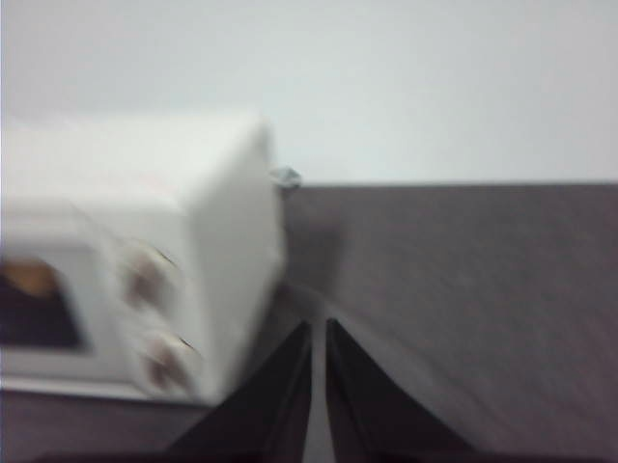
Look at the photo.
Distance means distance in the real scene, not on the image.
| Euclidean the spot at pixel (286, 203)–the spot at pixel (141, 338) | 415 mm |
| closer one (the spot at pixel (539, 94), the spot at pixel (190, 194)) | the spot at pixel (190, 194) |
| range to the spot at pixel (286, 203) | 698 mm |
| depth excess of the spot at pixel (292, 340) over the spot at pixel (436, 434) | 38 mm |
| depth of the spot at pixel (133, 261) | 264 mm |
